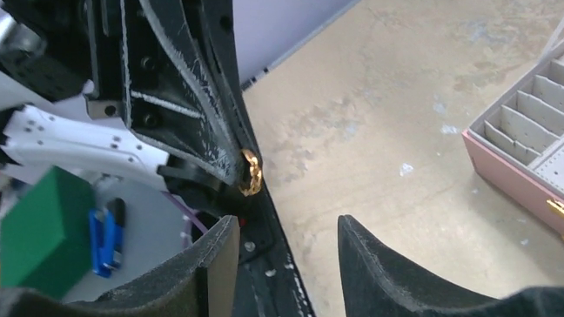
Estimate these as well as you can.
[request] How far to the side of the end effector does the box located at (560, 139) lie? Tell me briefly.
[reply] Around 0.225 m right.
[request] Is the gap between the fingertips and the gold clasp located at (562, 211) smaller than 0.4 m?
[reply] Yes
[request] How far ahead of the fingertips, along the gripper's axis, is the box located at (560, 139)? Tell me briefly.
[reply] Estimated 0.140 m.
